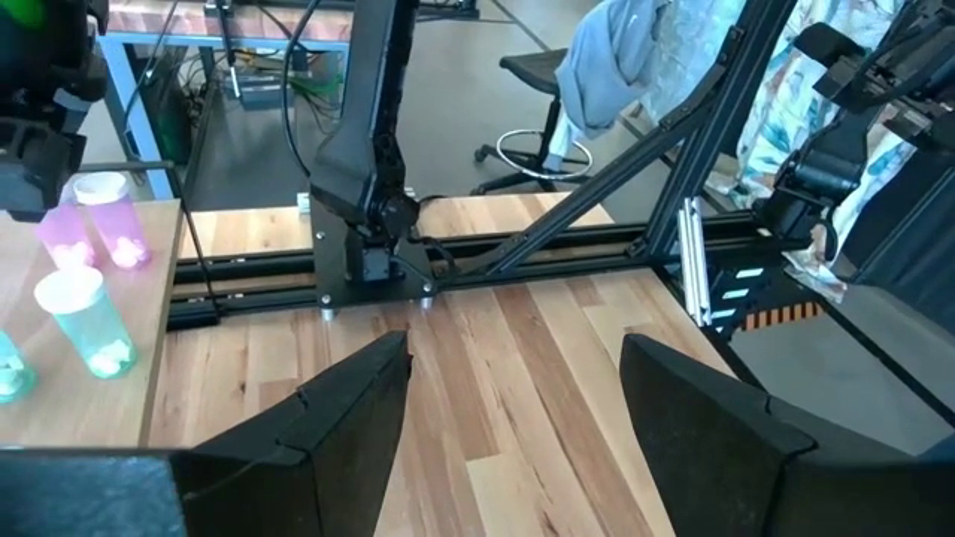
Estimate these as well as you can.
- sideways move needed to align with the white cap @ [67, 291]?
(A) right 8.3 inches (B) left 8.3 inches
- B
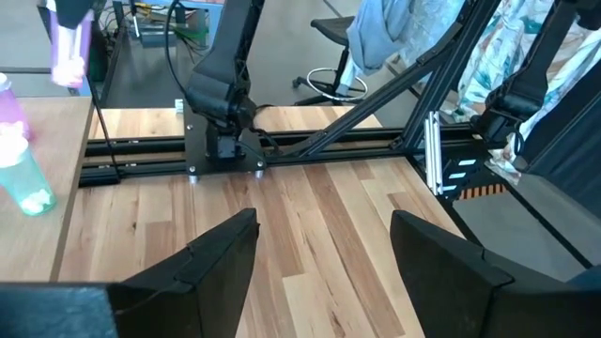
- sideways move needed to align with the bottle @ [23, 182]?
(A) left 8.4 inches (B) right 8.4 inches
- A
